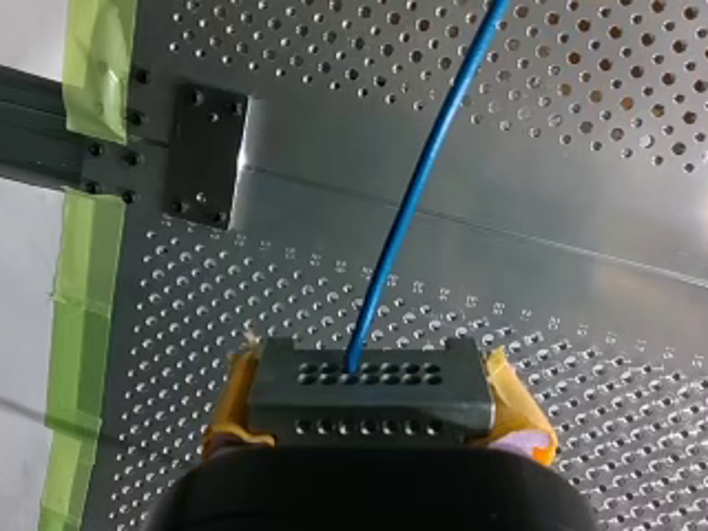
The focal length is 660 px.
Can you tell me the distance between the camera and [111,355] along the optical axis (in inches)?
21.71

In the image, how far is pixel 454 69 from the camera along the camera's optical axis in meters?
0.45

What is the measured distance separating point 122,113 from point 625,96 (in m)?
0.35

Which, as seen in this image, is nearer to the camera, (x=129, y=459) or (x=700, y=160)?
(x=700, y=160)

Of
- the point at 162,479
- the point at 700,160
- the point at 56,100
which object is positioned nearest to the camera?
the point at 700,160

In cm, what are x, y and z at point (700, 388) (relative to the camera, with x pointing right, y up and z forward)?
(24.3, -8.6, 46.7)

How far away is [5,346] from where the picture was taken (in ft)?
1.87

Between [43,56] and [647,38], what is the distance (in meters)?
0.42

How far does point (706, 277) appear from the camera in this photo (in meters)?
0.45

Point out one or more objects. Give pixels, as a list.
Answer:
- blue cable (405, 209)

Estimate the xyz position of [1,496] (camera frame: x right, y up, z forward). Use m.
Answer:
(-0.326, -0.214, 0.614)

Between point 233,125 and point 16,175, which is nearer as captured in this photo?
point 233,125

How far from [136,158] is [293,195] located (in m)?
0.12

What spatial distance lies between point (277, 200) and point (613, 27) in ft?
0.83

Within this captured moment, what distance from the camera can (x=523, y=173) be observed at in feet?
1.50

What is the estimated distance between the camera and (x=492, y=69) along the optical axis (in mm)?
444

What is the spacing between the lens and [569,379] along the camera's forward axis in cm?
48.3

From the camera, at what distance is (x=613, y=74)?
43.1cm
